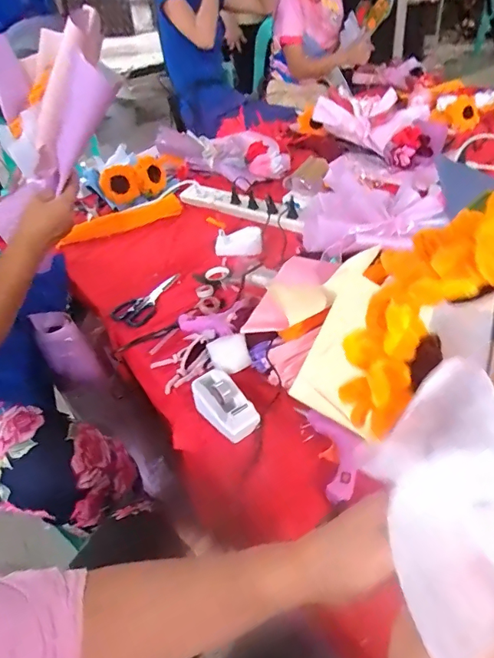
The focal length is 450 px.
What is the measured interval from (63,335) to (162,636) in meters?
0.583

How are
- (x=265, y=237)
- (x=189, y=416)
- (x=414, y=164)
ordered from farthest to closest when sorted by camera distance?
1. (x=414, y=164)
2. (x=265, y=237)
3. (x=189, y=416)

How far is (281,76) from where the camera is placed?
2016 mm

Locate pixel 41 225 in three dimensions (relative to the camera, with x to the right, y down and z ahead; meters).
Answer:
(-0.326, -0.164, 0.720)

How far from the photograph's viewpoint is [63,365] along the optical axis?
32.69 inches

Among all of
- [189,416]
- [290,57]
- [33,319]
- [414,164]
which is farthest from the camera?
[290,57]

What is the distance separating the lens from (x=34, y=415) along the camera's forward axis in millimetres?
684

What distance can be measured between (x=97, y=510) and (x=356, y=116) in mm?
1282

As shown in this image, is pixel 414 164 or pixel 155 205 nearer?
pixel 155 205

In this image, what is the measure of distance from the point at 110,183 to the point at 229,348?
0.714 metres

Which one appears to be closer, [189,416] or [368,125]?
[189,416]

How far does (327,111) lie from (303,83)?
0.659m

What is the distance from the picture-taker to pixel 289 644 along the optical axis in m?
0.847

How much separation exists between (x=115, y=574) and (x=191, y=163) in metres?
1.189

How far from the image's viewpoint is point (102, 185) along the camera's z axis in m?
1.181

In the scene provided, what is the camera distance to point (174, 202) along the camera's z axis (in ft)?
3.730

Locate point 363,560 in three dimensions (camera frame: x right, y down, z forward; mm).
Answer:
(81, 161, 315)

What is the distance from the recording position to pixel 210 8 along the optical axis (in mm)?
1584

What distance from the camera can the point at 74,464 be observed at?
627 millimetres

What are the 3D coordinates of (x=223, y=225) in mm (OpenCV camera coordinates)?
(-55, -242, 1063)

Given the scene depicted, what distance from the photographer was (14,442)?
64.0cm

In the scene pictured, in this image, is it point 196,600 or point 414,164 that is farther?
point 414,164

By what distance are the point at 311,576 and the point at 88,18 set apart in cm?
78.2
